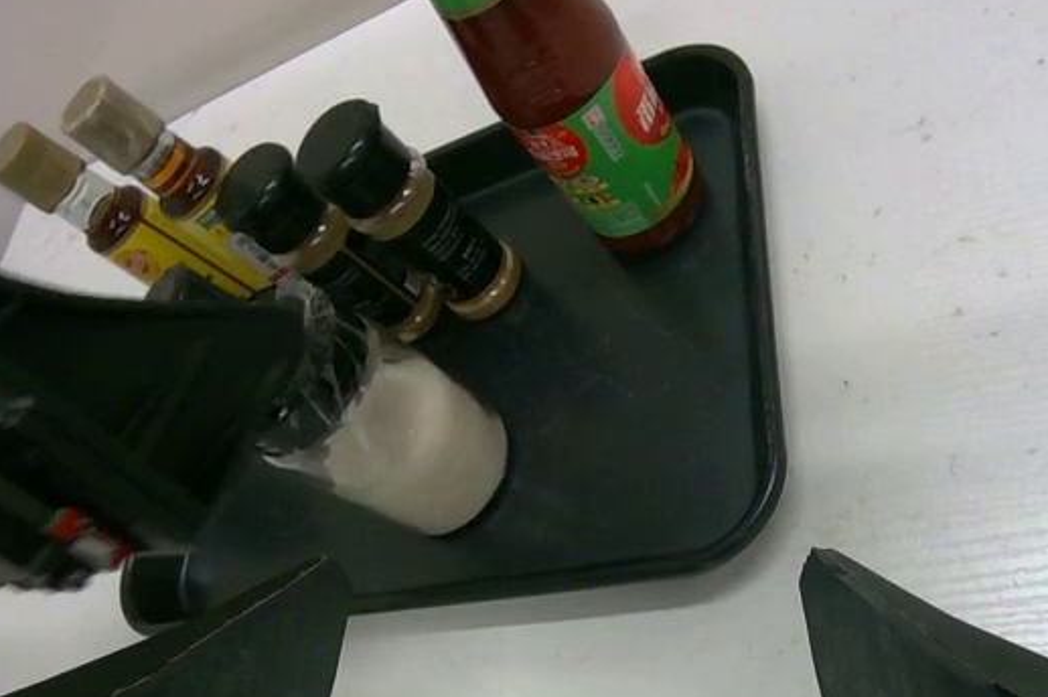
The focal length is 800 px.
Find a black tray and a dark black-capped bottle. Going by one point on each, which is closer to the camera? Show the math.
Black tray: pixel (625, 371), depth: about 32.9 cm
Dark black-capped bottle: pixel (355, 163), depth: about 29.5 cm
Depths: 29.5 < 32.9
Closer: dark black-capped bottle
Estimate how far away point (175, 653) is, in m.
0.10
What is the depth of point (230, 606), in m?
0.12
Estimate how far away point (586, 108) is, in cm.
27.5
